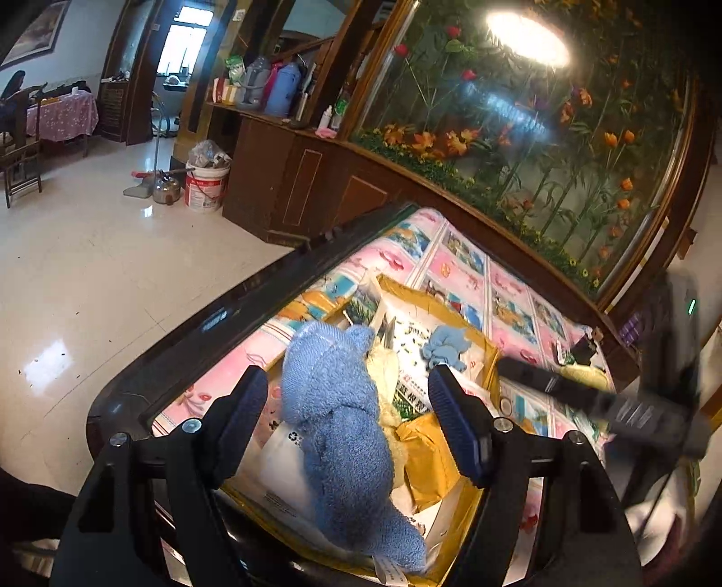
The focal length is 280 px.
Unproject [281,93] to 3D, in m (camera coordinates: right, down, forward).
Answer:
(-0.378, -1.169, 1.264)

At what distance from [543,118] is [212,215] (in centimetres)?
207.4

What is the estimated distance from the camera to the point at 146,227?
53.65 inches

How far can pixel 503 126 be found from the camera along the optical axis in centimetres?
103.2

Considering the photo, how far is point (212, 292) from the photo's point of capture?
123.7 cm

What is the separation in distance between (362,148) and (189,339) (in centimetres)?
142.3

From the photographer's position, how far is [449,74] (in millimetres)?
1005

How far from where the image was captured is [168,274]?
1195 millimetres

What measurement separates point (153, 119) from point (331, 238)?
3.856 metres

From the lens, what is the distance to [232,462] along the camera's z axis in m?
0.070

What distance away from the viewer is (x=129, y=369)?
0.177 meters

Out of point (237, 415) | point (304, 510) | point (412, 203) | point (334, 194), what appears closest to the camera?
point (237, 415)

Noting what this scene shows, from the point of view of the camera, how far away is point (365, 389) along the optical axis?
0.146 m

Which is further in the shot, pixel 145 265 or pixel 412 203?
pixel 145 265

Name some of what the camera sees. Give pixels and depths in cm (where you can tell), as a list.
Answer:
- blue plush toy [339,434]: 12.6 cm
- table [136,398]: 15.5 cm
- pale yellow plush [384,375]: 21.3 cm
- yellow-edged box [451,456]

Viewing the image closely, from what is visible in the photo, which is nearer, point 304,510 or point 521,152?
point 304,510

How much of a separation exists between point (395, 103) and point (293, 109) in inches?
23.69

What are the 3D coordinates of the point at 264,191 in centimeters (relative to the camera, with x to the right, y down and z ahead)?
(-48.5, -61.5, 151.3)
